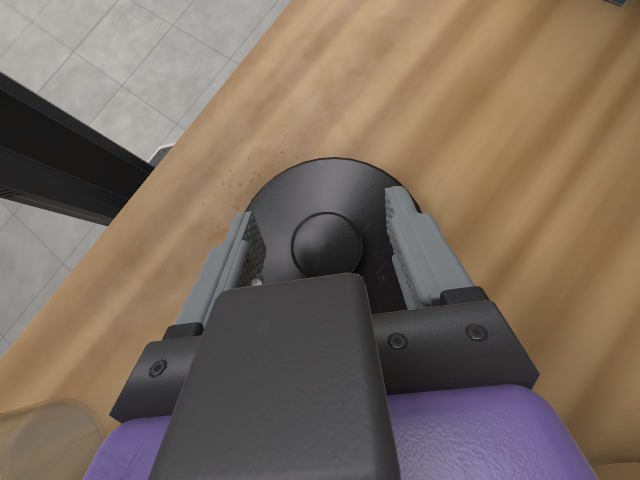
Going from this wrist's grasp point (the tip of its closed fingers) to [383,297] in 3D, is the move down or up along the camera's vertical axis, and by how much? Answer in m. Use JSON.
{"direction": "down", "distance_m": 0.050}

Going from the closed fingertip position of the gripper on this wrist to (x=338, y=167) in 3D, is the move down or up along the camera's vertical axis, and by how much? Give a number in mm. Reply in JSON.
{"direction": "up", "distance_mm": 45}

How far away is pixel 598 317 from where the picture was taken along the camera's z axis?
0.637ft

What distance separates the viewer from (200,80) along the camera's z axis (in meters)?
1.33

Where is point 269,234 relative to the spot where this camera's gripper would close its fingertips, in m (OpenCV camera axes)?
(-0.039, 0.007, 0.054)

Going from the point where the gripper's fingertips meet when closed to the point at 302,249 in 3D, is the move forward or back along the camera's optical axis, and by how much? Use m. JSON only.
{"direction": "forward", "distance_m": 0.035}

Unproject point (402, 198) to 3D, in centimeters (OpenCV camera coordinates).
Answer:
(3.9, -2.0, 13.3)

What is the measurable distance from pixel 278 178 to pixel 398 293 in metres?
0.12

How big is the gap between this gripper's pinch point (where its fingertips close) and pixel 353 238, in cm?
4.0

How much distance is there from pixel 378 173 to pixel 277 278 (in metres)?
0.11

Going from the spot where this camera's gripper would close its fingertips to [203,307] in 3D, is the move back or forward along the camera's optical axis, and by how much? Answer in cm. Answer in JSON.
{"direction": "back", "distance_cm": 5.8}

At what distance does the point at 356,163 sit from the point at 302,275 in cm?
9.4

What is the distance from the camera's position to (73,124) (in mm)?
650

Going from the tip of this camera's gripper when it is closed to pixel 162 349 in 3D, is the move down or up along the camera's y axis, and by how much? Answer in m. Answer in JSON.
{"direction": "down", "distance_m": 0.041}

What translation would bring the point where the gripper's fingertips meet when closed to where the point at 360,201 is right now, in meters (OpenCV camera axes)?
(0.029, -0.018, 0.049)

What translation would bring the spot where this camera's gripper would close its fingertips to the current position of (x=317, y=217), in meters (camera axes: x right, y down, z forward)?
(-0.003, -0.005, 0.038)

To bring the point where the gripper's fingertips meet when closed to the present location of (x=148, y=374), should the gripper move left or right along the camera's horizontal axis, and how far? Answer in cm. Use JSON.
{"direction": "left", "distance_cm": 4.4}

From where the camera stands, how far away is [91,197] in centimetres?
66.5

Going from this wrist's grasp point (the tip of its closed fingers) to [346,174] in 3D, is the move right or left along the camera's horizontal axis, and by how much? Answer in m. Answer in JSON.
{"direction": "right", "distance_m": 0.019}

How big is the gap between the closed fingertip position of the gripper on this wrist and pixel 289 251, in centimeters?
5.7
